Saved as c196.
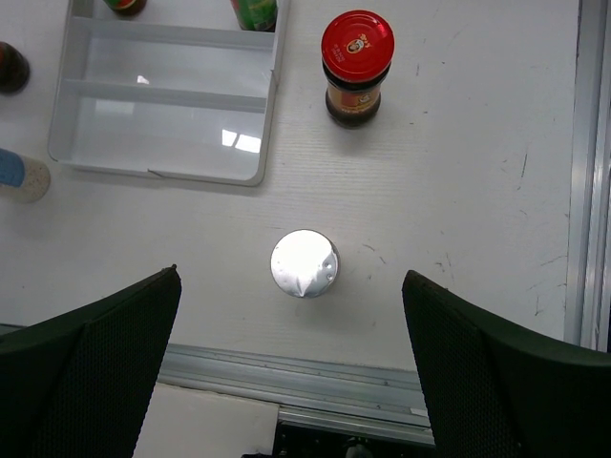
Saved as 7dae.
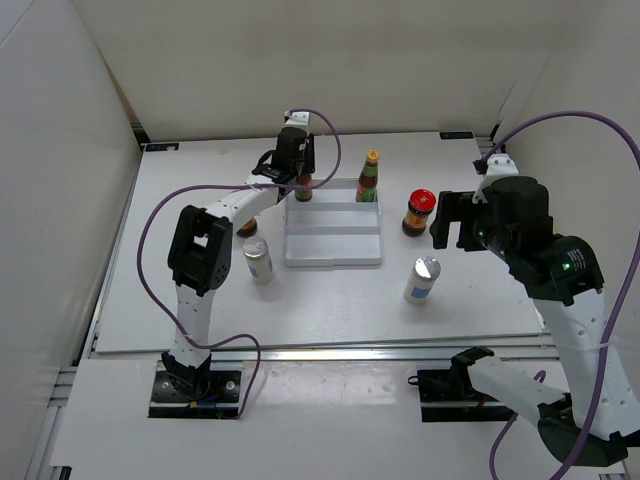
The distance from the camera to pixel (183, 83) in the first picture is 48.4 cm.
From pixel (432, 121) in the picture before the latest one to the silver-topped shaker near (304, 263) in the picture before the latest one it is 27.2 cm.
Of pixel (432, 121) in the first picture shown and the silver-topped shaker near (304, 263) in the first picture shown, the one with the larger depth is pixel (432, 121) in the first picture shown.
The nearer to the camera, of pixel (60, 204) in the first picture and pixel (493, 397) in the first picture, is pixel (493, 397) in the first picture.
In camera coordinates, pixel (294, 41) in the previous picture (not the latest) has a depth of 48.0 cm.
